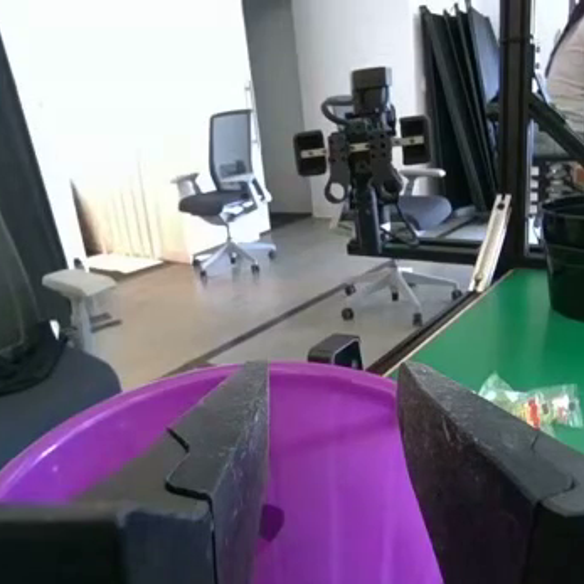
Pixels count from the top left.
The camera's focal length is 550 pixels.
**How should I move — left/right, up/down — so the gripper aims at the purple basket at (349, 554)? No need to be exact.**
right: 1 in / down: 6 in

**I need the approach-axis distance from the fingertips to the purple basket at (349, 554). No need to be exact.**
4 in

